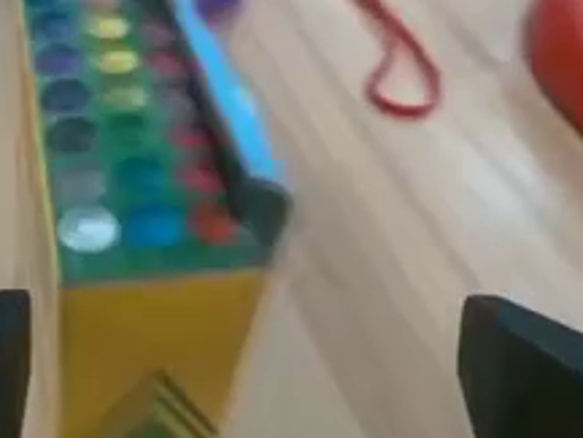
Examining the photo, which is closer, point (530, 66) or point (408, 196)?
point (408, 196)

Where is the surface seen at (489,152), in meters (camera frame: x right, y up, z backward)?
(0.061, 0.021, -0.286)

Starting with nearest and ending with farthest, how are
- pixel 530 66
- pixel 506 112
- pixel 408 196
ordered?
1. pixel 408 196
2. pixel 506 112
3. pixel 530 66

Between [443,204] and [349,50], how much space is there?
0.235ft

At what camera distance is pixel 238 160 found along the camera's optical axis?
0.109 meters

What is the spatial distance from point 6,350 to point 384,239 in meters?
0.171

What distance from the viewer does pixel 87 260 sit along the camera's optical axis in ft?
0.343

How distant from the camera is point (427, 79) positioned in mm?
305

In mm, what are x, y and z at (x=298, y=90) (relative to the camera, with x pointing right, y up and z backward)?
(1, 42, -286)

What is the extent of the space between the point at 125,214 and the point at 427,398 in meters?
0.130

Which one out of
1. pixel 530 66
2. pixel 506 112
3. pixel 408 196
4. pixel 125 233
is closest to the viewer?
pixel 125 233

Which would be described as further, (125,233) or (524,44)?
(524,44)

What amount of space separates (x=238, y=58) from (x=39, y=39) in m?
0.167

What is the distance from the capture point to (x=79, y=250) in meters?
0.105

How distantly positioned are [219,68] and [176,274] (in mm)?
31

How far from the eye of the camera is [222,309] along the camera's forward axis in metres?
0.116

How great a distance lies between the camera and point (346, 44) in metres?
0.308

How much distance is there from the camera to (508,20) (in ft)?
1.115

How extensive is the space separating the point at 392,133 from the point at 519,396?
19.1 cm

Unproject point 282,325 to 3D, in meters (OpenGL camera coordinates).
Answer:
(-0.003, -0.027, -0.224)

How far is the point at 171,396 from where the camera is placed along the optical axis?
12.9cm

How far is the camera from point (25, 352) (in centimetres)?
10.2

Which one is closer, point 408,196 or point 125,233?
point 125,233
